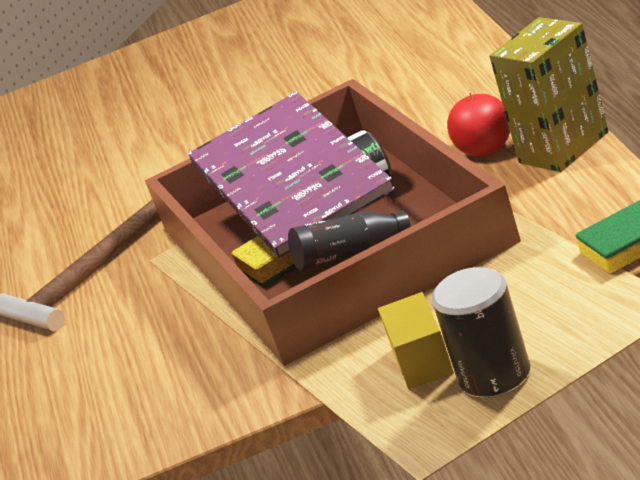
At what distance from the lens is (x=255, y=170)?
1.977 metres

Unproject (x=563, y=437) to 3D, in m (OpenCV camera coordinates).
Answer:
(0.437, 0.354, 3.002)

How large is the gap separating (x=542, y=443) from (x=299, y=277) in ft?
3.956

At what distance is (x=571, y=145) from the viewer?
1.955m

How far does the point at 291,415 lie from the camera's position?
1.713m

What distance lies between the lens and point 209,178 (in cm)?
199.5

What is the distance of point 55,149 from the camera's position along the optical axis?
95.79 inches

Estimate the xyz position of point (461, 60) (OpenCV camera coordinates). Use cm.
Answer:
(19.2, -24.4, 227.7)

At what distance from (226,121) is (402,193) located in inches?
16.27

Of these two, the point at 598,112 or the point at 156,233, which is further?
the point at 156,233

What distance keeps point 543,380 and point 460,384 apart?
0.081 meters

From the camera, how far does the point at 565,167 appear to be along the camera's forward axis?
1.956 m

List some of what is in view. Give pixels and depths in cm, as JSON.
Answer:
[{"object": "box", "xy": [549, 93], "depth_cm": 191.0}, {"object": "hammer", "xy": [75, 274], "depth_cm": 206.0}]

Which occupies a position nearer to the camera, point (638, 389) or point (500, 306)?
point (500, 306)

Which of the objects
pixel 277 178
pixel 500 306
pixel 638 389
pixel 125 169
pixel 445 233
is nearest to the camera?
pixel 500 306

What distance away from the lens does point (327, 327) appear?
179.2 cm

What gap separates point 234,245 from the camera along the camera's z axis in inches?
79.95

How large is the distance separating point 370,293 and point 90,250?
1.473 ft
